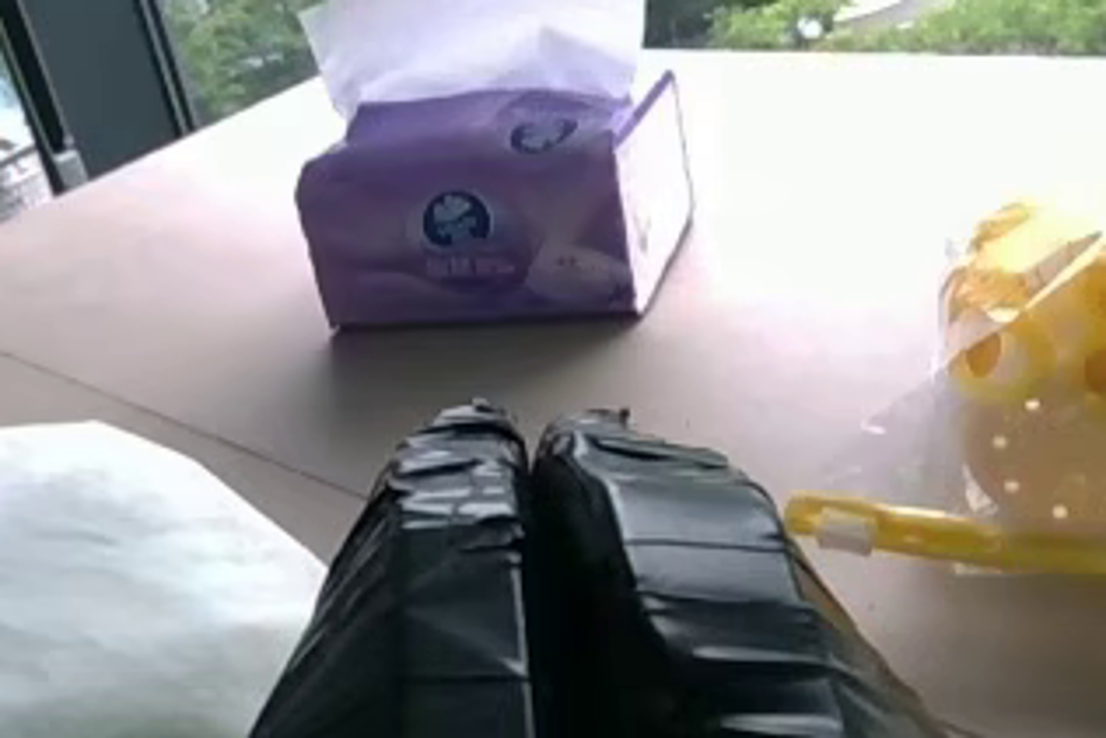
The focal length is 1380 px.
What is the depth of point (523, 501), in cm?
8.3
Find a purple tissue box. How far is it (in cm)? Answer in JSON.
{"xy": [467, 208], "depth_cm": 46.2}
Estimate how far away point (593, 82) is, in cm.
45.7
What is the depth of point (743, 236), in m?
0.485
